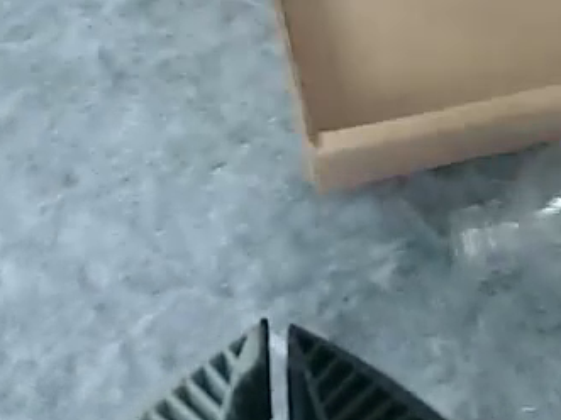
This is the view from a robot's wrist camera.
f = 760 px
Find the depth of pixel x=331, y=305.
Approx. 0.22 metres
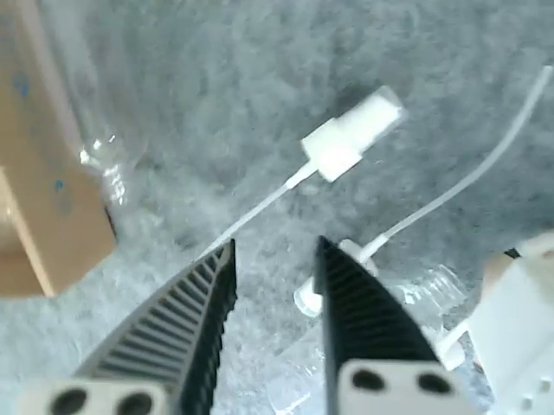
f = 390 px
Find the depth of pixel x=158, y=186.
Approx. 0.21 metres
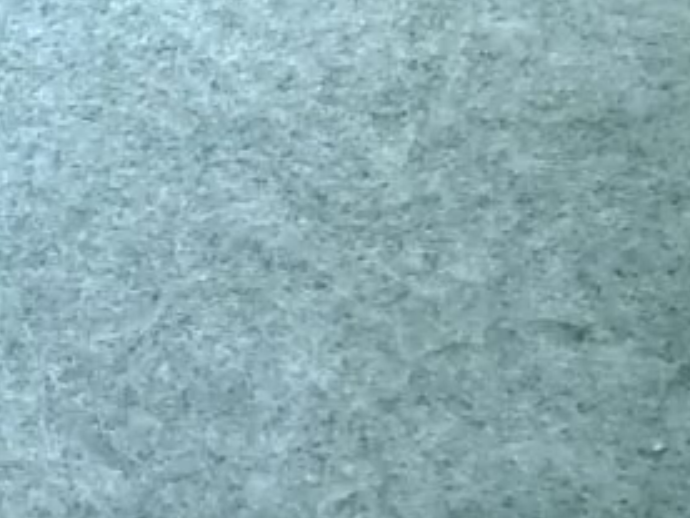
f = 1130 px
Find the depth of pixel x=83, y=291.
Approx. 0.24 metres
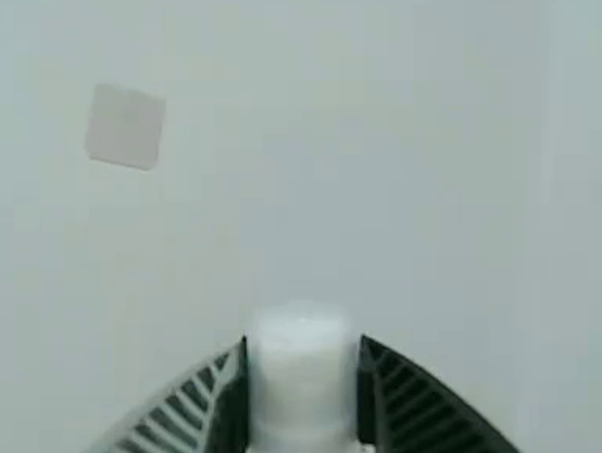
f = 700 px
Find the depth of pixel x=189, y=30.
Approx. 0.57 metres
